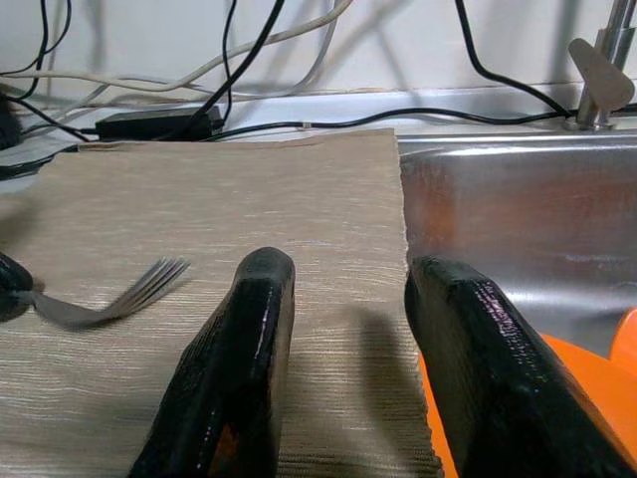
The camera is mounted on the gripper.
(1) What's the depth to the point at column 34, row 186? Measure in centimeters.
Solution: 34.3 centimeters
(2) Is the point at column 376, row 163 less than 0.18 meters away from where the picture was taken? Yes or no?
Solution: no
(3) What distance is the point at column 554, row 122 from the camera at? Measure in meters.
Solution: 0.425 meters
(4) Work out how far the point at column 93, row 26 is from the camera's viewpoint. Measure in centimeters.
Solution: 47.6 centimeters
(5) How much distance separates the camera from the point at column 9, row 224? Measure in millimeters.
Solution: 275 millimeters
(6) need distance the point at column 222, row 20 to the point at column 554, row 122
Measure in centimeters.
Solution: 38.7 centimeters
